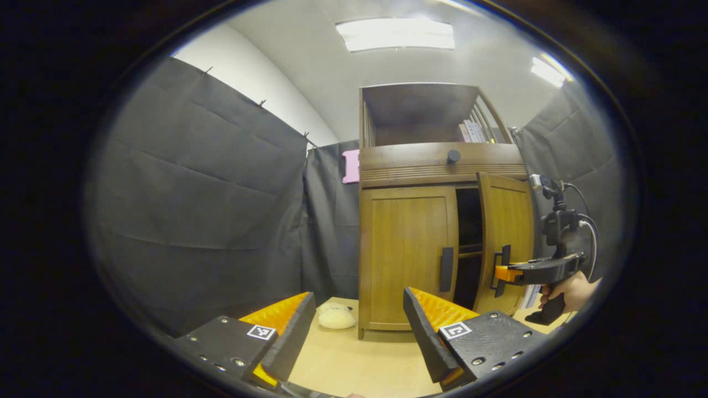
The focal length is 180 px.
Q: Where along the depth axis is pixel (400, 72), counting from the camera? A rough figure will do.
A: 556 millimetres.
